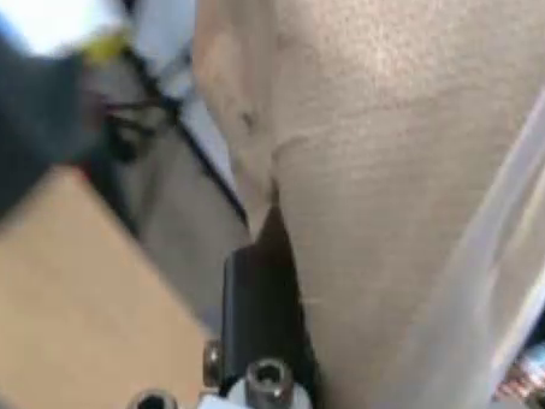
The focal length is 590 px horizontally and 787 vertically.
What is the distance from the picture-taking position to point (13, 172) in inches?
15.94

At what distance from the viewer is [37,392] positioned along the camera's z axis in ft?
1.365

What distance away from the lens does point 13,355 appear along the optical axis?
0.411m

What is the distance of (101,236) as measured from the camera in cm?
56.8

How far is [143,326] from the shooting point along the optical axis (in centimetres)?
56.5

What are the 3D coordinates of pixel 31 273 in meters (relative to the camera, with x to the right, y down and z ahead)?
(-0.194, 0.042, 0.464)

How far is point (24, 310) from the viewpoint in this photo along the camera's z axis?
1.439 feet

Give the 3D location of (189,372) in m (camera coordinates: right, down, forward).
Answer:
(-0.086, 0.130, 0.597)

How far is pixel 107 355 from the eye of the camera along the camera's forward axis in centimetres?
49.8

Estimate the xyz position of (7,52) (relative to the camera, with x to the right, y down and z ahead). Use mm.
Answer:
(-185, -80, 406)

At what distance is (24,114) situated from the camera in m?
0.394

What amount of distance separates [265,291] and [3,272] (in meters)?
0.375

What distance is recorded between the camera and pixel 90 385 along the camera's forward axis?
466 mm
